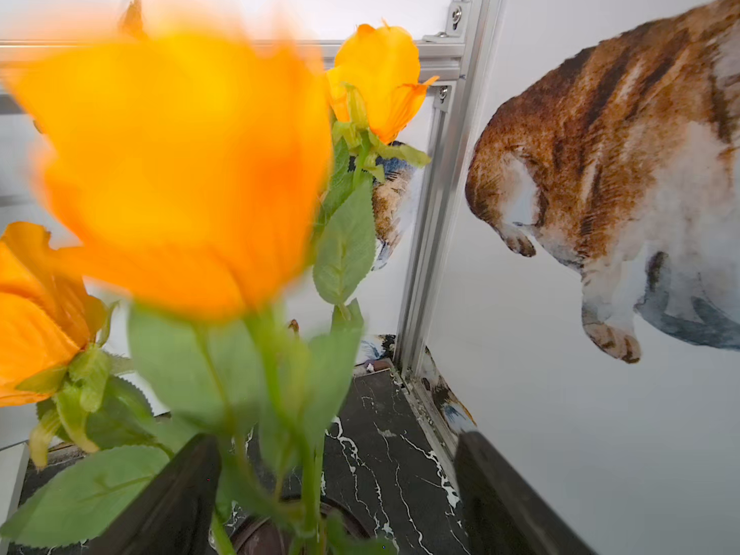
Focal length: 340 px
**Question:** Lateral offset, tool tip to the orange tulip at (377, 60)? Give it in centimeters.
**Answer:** 1.9cm right, roughly.

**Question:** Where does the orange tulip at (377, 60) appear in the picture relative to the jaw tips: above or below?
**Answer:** The orange tulip at (377, 60) appears above the jaw tips in the picture.

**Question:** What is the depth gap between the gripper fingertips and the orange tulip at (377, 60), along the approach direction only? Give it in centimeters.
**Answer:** About 14.0cm, forward only.

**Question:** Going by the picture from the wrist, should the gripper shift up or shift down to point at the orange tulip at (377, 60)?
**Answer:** Up in the wrist-cam view.

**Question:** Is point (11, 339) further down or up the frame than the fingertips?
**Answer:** In the frame, point (11, 339) appears further up.

